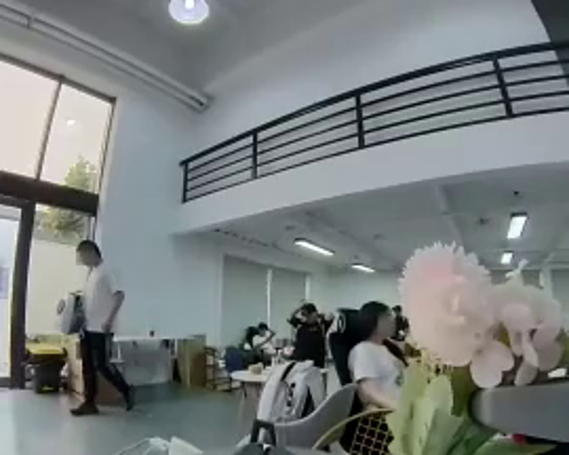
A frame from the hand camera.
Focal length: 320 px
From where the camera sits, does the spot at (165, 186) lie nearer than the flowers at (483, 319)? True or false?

False.

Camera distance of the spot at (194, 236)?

Somewhere near 557.1 centimetres.

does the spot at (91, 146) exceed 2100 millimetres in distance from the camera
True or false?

True.

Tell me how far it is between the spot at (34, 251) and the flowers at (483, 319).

Best guess: 489.2 centimetres.

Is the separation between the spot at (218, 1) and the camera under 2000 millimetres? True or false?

False.

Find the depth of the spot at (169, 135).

Maybe 553.3 centimetres.

